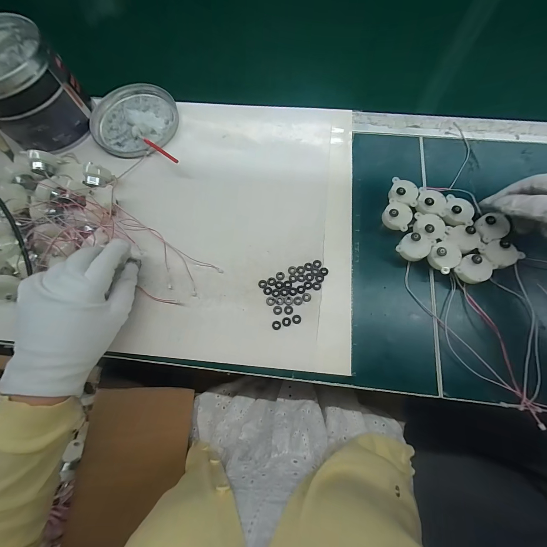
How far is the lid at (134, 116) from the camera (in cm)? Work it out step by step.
Edge pixels: (89, 120), (179, 120)
Real span ≈ 13.9 cm
Span in the image = 179 - 89 = 90 px
Focal length ≈ 250 px
Distance = focal length * real span / span in the image = 250 * 13.9 / 90 = 38.6 cm
